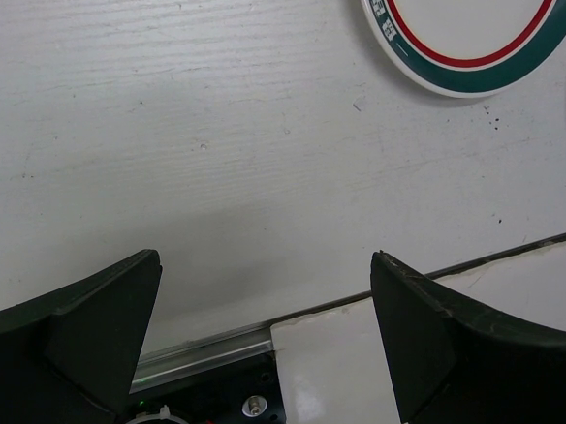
Is the separation between pixel 365,322 and the camera under 100 mm? Reply YES or NO.
NO
Judge whether the teal plate seen at 468,30 lies more than 100 mm away from the camera. Reply YES or NO.
YES
Tell me how far into the scene pixel 503,419 sits, measured from the camera. Give it in millimetres.
around 67 mm
is the camera less than 100 mm away from pixel 339,387
Reply YES or NO.
NO
Could you check if pixel 414,104 is closer to the camera than 370 mm? Reply YES or NO.
YES
